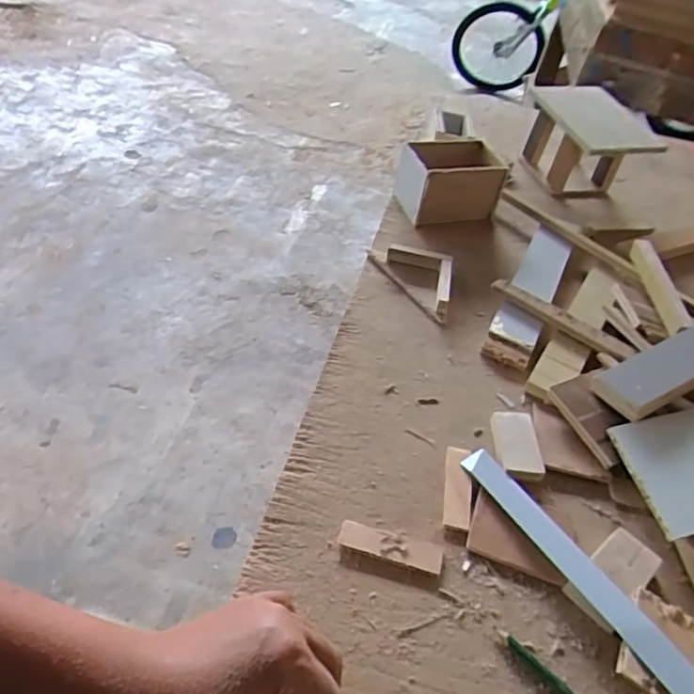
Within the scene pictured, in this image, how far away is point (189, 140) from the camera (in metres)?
2.348

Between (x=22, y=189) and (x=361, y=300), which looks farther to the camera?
(x=22, y=189)

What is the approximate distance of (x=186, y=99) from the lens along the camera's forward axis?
256.1 cm

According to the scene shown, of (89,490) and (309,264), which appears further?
(309,264)

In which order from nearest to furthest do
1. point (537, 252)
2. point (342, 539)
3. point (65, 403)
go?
point (342, 539)
point (537, 252)
point (65, 403)

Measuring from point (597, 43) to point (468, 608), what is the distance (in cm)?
161.5

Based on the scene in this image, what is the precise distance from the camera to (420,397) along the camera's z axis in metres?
0.545

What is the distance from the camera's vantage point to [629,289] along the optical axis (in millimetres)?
645

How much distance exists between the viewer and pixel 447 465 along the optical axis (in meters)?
0.492

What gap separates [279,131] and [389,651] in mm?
2409

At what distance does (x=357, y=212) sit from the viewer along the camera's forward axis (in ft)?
6.975

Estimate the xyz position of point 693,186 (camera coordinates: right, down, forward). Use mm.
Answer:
(522, -241, 920)

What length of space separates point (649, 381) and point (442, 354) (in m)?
0.180

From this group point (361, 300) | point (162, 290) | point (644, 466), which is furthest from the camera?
point (162, 290)

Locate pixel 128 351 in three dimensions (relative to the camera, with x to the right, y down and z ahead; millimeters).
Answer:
(-560, 11, 1567)

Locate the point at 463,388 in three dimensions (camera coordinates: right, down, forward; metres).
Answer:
(0.107, 0.038, 0.561)

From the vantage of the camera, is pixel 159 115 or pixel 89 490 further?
pixel 159 115

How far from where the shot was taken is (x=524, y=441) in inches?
19.79

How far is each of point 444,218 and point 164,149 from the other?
1.767m

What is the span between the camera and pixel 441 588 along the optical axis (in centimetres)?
42.2

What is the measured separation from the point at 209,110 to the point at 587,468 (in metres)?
2.436

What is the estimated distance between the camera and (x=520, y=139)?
3.167 ft

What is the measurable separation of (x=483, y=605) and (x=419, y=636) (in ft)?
0.168
